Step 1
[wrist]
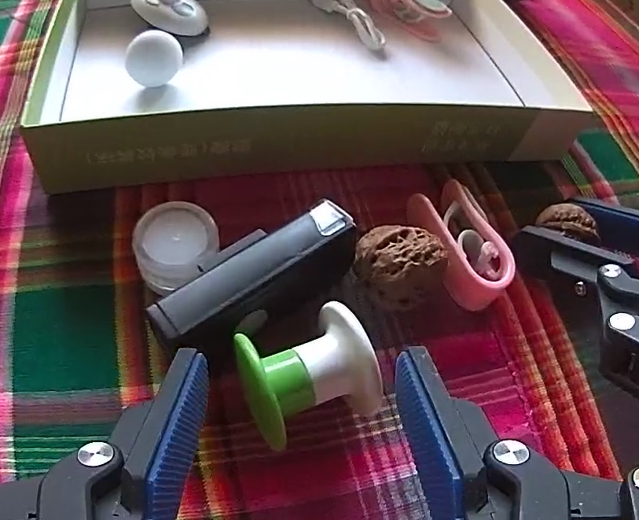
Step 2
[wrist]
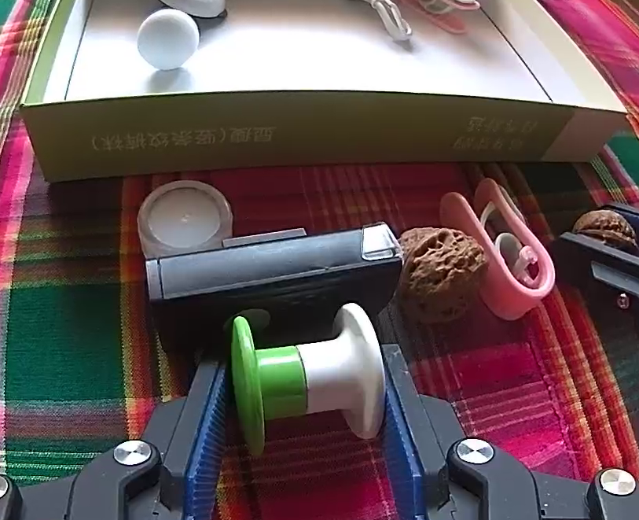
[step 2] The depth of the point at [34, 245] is 13.6 centimetres.
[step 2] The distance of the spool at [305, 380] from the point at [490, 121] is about 12.1 centimetres.
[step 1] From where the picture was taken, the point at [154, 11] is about 20.3 centimetres away.
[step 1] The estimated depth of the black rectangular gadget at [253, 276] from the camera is 13.0 centimetres.
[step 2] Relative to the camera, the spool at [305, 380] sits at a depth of 10.3 centimetres.
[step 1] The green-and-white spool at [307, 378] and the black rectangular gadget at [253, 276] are 3.1 centimetres apart.
